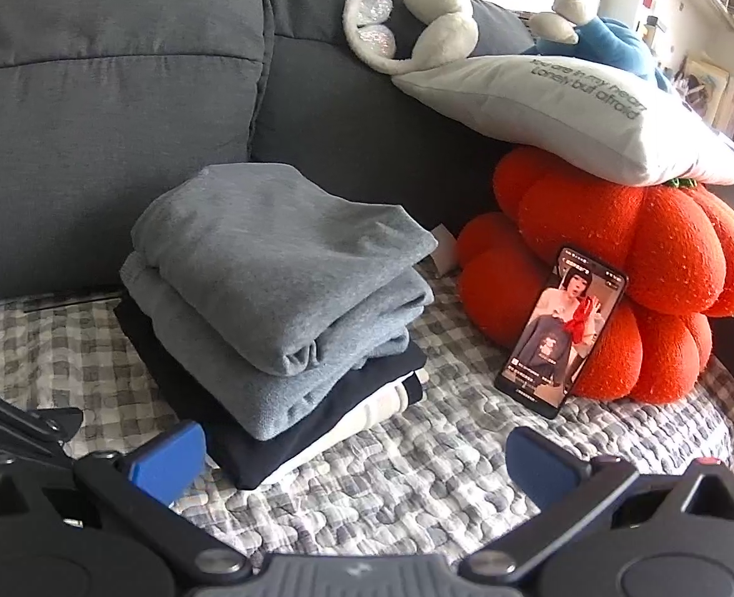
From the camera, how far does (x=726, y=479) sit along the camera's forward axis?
0.212ft

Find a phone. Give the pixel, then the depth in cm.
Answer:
(561, 332), 41.2 cm

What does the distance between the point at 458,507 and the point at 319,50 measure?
0.53 metres

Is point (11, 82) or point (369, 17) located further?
point (369, 17)

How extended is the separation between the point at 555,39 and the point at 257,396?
1.682 feet

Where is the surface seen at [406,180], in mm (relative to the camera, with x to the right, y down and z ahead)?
(52, -156, 601)

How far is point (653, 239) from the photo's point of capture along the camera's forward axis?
0.38 m

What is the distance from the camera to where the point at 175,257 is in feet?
0.97

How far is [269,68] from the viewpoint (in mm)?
513

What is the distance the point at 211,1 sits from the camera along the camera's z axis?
444mm

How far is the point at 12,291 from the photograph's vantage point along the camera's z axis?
0.39 metres

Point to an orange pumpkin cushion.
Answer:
(639, 239)

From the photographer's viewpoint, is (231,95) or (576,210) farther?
(231,95)

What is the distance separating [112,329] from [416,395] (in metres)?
0.28

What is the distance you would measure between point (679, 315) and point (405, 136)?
0.40m

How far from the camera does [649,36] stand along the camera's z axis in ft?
3.06

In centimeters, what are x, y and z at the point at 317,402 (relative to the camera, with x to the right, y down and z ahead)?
(-3.1, 6.5, 28.5)

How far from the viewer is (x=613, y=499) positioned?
68mm

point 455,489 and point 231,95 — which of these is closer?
point 455,489
